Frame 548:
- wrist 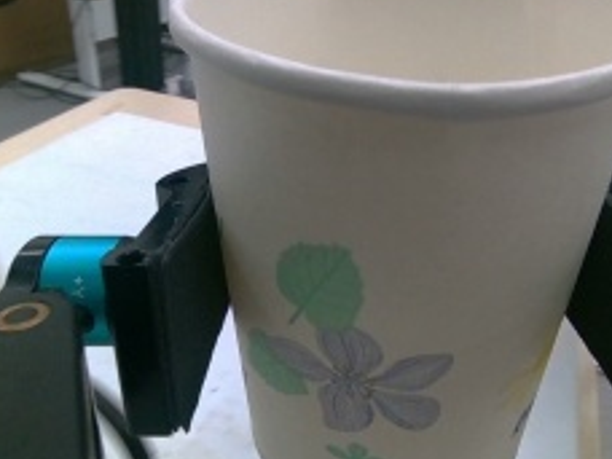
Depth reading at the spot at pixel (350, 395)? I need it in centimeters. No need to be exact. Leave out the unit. 8
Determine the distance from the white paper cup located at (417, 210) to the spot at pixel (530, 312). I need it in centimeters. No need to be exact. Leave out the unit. 3
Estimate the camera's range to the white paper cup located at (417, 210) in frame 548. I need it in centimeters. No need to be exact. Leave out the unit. 6
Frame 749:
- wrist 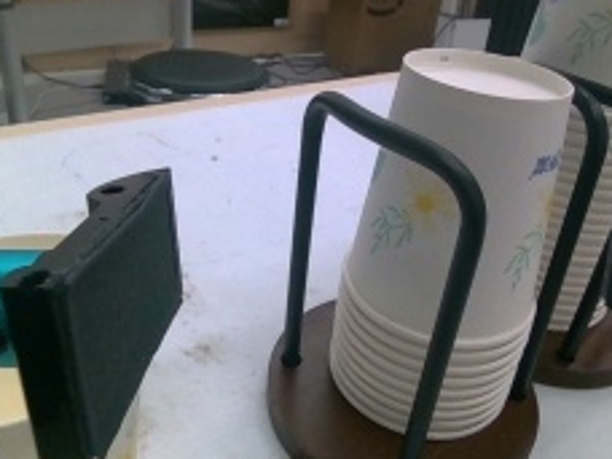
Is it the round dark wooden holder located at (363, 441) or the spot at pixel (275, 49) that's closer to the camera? round dark wooden holder located at (363, 441)
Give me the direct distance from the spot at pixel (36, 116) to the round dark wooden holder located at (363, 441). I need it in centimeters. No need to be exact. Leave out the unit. 212
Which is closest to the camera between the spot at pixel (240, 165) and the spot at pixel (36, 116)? spot at pixel (240, 165)
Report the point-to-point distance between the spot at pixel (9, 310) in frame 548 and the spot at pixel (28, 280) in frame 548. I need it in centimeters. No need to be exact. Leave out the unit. 1
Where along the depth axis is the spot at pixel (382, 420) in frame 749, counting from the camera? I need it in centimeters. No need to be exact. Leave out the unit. 21
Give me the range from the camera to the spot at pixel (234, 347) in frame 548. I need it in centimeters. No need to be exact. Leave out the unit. 37
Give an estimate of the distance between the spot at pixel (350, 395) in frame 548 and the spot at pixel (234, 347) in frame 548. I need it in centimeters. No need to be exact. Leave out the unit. 30
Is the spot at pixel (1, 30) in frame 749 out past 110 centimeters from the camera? yes
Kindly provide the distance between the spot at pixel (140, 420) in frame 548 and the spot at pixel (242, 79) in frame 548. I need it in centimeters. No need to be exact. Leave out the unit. 5
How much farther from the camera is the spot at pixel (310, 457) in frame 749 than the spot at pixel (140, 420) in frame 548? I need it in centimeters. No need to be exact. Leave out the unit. 12
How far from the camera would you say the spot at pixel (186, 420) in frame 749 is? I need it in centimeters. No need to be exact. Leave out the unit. 23
